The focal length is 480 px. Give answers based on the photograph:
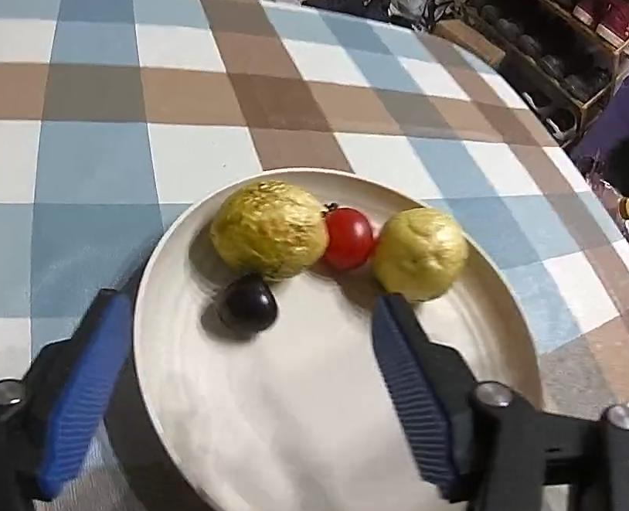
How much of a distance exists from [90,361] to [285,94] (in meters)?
0.307

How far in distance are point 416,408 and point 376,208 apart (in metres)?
0.211

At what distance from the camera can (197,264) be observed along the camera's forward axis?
231 millimetres

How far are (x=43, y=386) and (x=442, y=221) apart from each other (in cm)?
21.5

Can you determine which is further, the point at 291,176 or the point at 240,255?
the point at 291,176

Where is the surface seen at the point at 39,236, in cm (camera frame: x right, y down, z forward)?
(-13.9, -0.5, 21.4)

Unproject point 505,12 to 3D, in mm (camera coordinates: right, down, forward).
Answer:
(873, -1006, 1761)

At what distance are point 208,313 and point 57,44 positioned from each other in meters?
0.250

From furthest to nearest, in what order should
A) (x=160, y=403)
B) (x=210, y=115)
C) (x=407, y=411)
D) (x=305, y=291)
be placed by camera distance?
(x=210, y=115) > (x=305, y=291) > (x=160, y=403) > (x=407, y=411)

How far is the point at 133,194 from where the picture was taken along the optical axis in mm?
254

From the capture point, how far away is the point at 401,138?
1.226 feet

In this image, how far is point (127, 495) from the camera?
16.6 centimetres

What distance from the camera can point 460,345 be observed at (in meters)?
0.265

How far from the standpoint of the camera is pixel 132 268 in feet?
0.748

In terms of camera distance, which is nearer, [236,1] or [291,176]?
[291,176]

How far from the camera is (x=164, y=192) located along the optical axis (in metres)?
0.264

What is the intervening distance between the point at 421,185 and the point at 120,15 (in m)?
0.293

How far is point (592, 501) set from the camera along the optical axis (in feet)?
0.220

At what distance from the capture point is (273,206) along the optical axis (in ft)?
0.718

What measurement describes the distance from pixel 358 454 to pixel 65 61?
0.320 metres

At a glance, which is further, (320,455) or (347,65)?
(347,65)

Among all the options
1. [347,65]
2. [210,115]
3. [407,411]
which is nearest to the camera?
[407,411]

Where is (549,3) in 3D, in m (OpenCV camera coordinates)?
(0.943, -0.907, 1.483)
